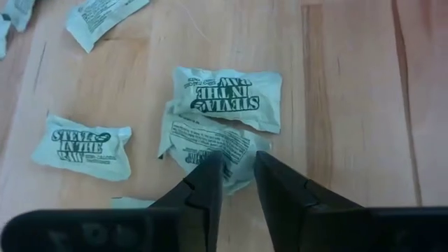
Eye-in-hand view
Q1. Please find the distance between the crumpled sachet at (211, 143) and the gripper's fingertips.
A1. About 0.7 inches

